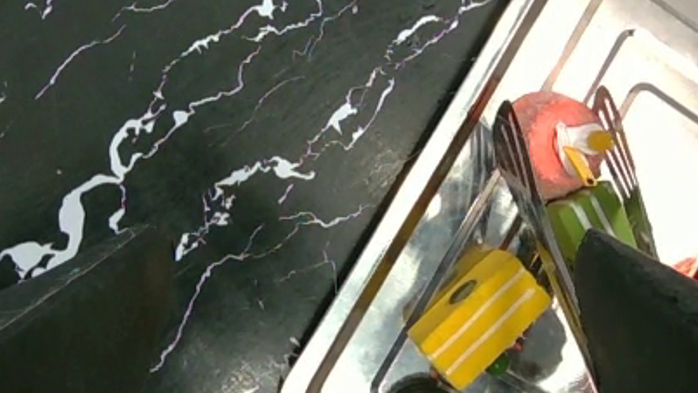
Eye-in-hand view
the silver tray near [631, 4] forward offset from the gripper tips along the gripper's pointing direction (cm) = 22
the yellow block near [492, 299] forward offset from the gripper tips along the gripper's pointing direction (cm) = 8
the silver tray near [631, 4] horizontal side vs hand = right
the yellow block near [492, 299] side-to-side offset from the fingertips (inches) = 2 to the right
